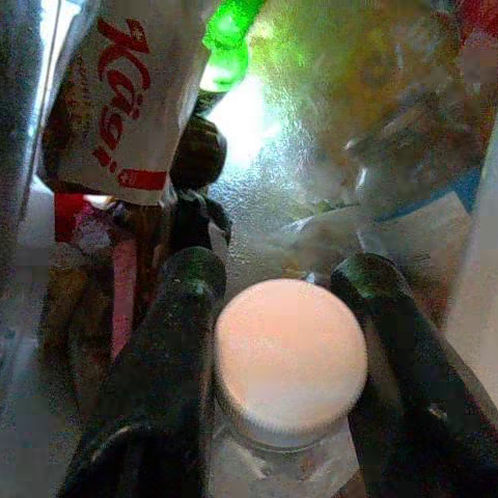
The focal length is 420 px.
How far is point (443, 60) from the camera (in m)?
0.234
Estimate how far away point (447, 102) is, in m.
0.227
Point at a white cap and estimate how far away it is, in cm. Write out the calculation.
Location: (291, 342)
Edges: (291, 280), (291, 447)
Apparent size = 447 - 280 = 167 px
True size ≈ 2.9 cm
Depth = focal length × true size / apparent size = 420 × 2.9 / 167 = 7.3 cm
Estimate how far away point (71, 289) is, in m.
0.374
